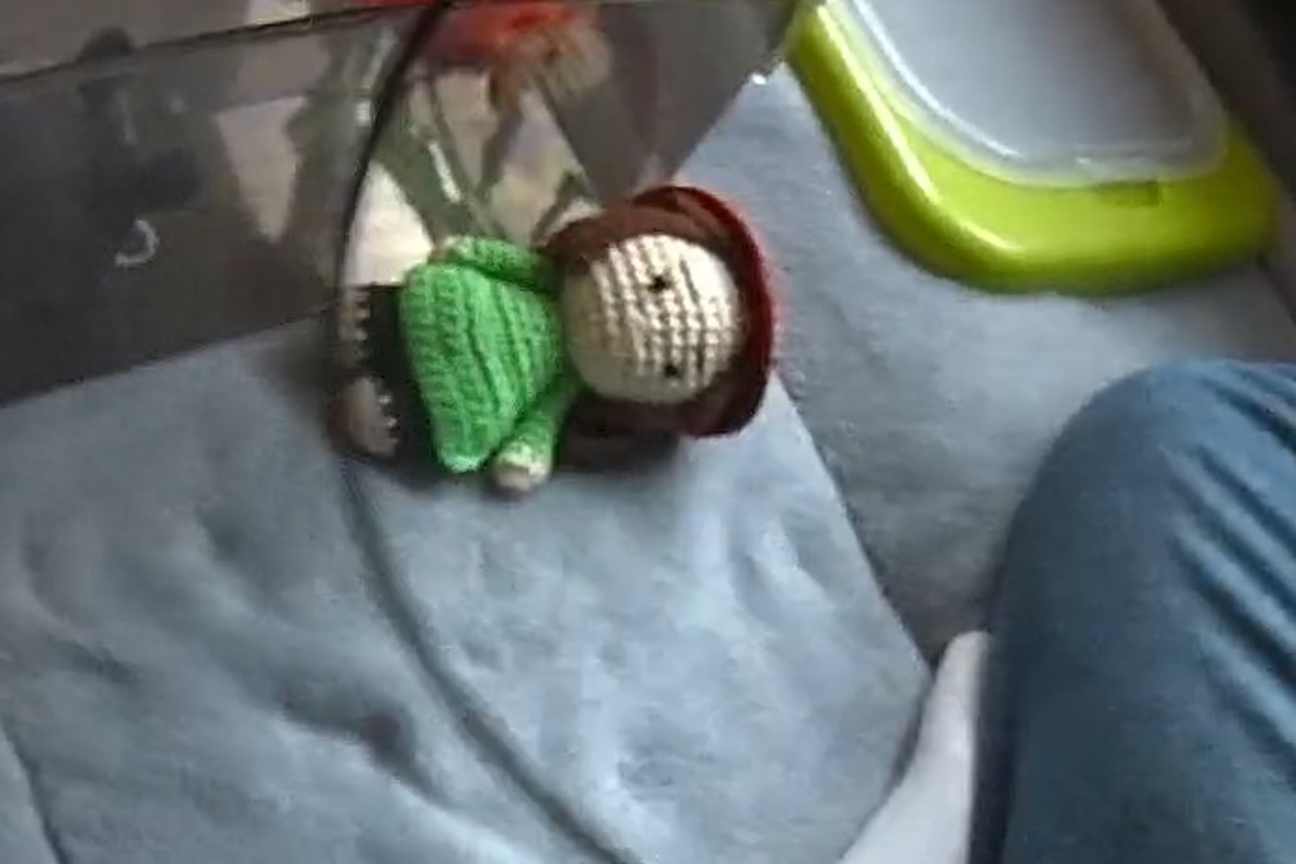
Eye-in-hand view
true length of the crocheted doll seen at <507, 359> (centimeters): 13.3
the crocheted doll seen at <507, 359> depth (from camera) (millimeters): 397
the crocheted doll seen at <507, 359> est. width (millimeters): 69
